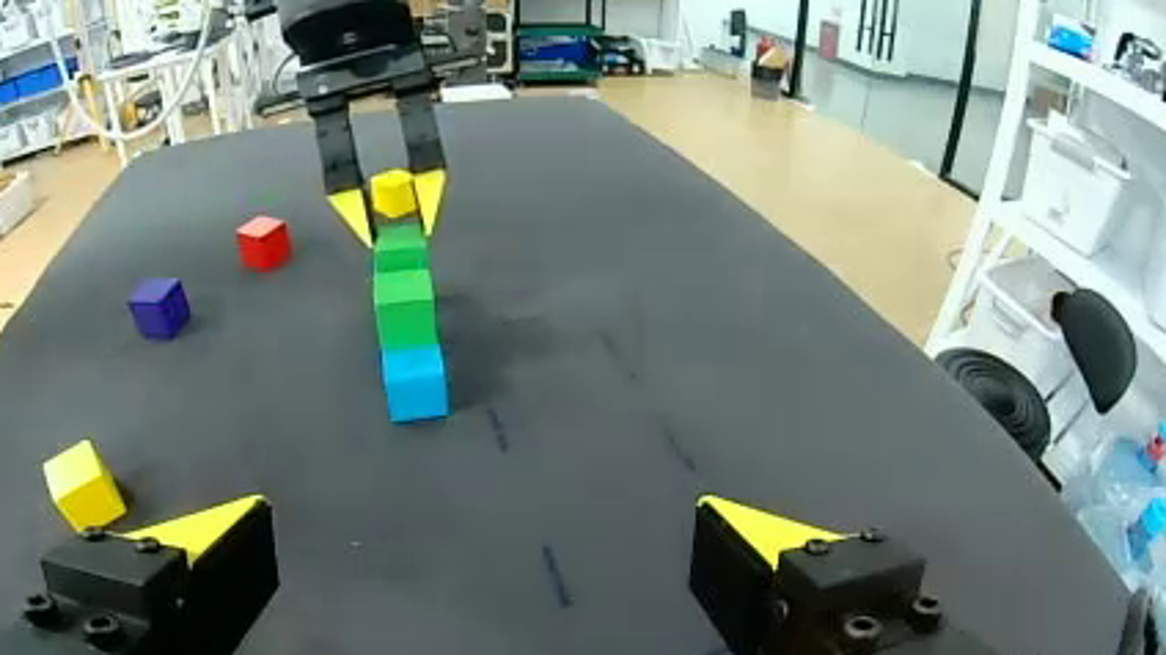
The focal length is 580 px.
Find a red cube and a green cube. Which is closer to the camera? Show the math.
Red cube: pixel (262, 240), depth: about 41.0 cm
Green cube: pixel (405, 295), depth: about 28.6 cm
Comparison: 28.6 < 41.0
Answer: green cube
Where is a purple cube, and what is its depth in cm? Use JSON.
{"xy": [160, 301], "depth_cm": 33.7}
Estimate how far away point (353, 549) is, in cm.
23.0
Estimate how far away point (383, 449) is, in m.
0.279
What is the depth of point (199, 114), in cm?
346.7
